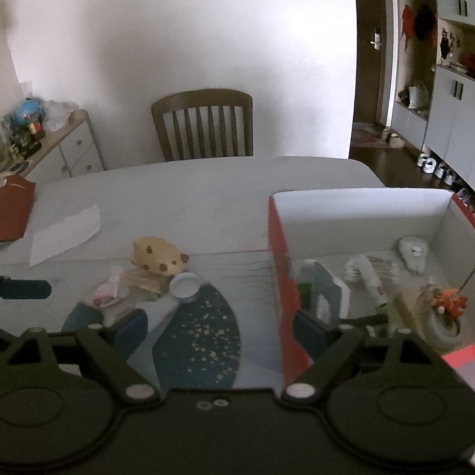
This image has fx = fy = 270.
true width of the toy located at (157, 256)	1.9 inches.
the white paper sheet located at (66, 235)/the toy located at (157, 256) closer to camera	The toy.
